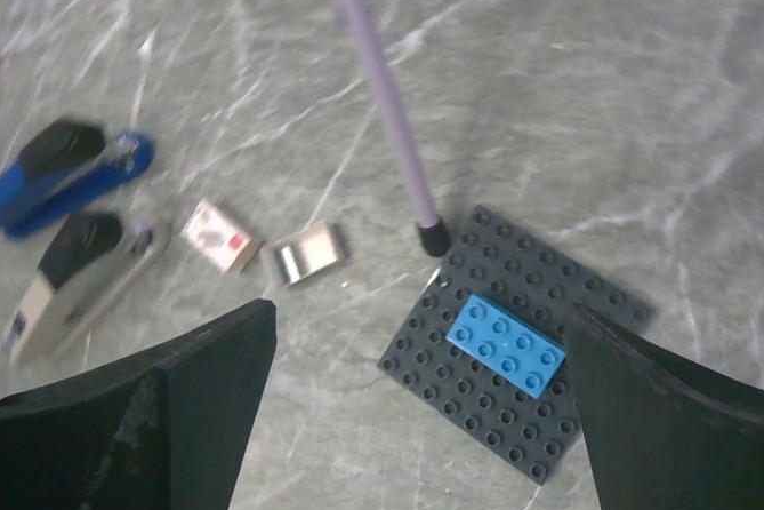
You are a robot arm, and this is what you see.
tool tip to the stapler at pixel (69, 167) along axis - 20 centimeters
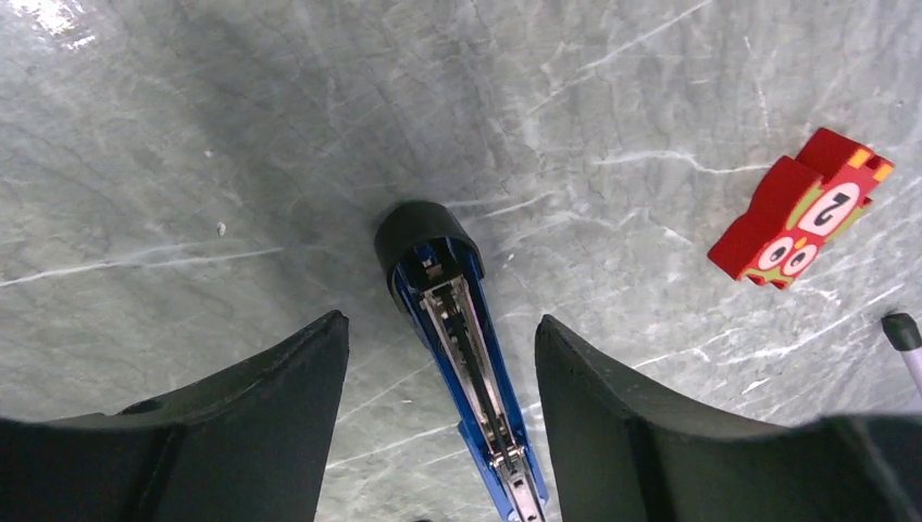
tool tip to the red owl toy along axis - 6 centimeters
